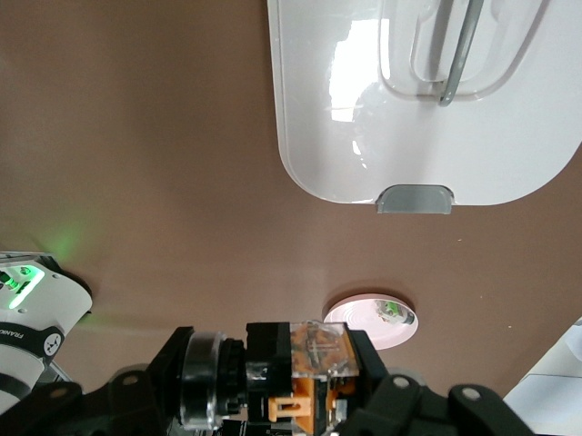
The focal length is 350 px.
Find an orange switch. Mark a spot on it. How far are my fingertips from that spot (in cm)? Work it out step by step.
Where the fingertips would meet: at (271, 354), depth: about 16.4 cm
Orange switch: at (303, 406), depth: about 12.0 cm
Ahead = object depth - fingertip depth = 12.0 - 16.4 = -4.4 cm
Right of the fingertips: about 1.4 cm
Down from the fingertips: about 0.1 cm
Distance = sqrt(ahead^2 + right^2 + down^2) = sqrt((-4.4)^2 + 1.4^2 + 0.1^2) = 4.6 cm
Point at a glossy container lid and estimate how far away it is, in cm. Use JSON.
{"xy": [365, 100], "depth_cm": 25.6}
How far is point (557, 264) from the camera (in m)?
0.576
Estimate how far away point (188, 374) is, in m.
0.122
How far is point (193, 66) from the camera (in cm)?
39.1
